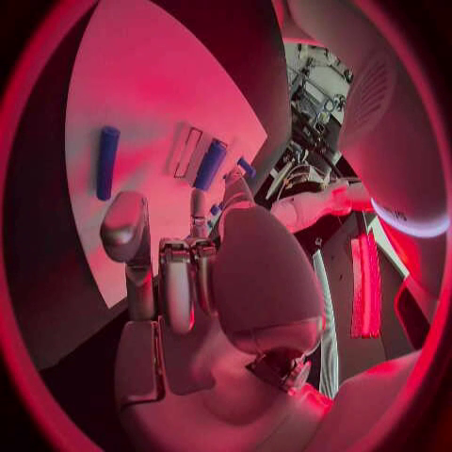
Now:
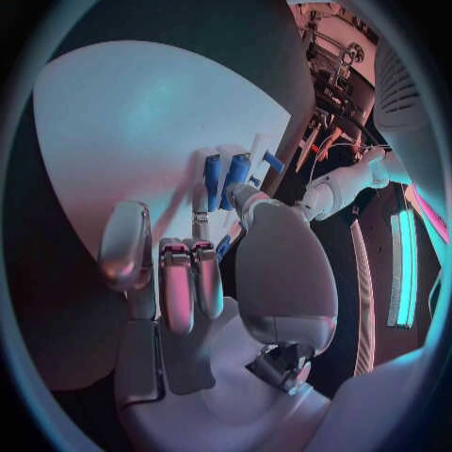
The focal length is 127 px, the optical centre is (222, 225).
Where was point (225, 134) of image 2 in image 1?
[210, 120]
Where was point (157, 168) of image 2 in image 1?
[151, 117]
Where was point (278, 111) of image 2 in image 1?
[257, 126]
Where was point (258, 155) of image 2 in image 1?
[234, 156]
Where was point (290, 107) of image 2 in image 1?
[268, 128]
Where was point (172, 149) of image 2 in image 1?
[167, 108]
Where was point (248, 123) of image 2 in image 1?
[230, 122]
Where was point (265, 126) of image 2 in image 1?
[243, 133]
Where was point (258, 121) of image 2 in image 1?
[238, 125]
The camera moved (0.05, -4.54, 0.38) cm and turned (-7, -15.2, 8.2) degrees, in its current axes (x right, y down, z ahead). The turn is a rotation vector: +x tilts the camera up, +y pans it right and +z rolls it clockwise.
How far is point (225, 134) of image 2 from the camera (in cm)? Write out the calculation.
Match in image 1: (210, 120)
Lens distortion: too large to triangulate
Depth ≈ 13.0 cm
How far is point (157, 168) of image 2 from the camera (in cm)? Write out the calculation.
Match in image 1: (151, 117)
Lens distortion: too large to triangulate
Depth ≈ 9.2 cm
